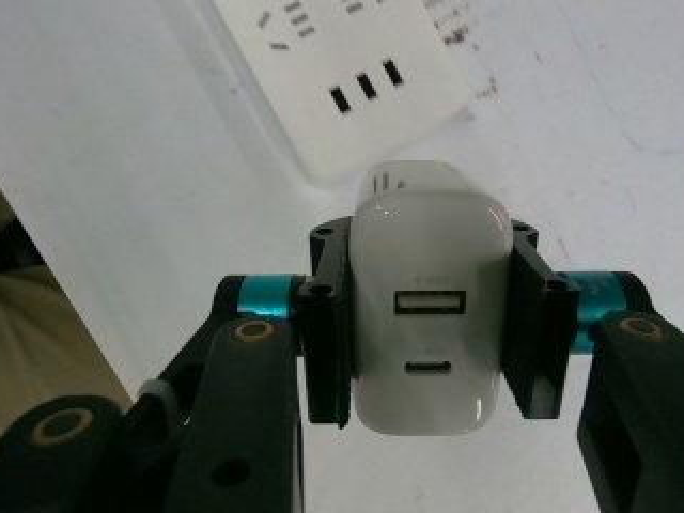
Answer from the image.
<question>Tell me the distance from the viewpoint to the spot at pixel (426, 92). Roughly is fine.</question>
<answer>Roughly 8 in from the viewpoint.</answer>
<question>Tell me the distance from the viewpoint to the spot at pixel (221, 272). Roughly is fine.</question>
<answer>Roughly 9 in from the viewpoint.</answer>
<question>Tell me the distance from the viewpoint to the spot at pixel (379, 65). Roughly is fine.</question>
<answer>Roughly 8 in from the viewpoint.</answer>
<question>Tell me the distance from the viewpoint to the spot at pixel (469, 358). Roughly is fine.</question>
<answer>Roughly 4 in from the viewpoint.</answer>
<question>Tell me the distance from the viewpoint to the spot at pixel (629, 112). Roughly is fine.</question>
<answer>Roughly 10 in from the viewpoint.</answer>
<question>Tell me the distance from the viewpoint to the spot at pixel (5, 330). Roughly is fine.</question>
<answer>Roughly 14 in from the viewpoint.</answer>
